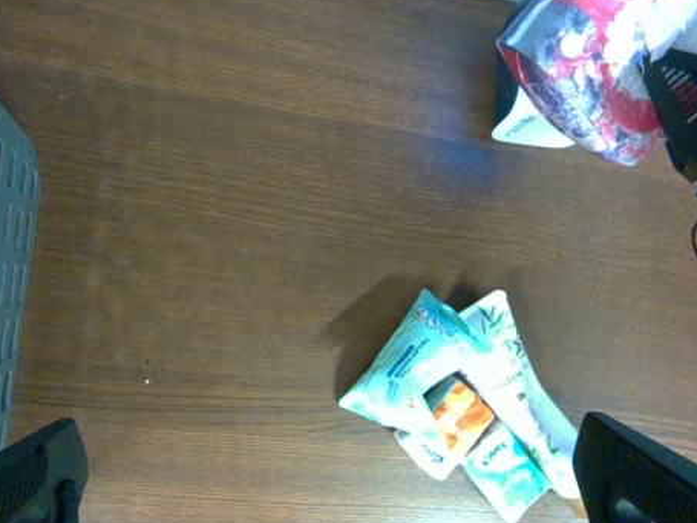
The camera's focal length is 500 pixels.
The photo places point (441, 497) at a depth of 45 cm.
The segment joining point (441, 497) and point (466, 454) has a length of 5 cm.
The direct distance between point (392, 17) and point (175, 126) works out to 22 cm.
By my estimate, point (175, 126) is 42 cm from the camera.
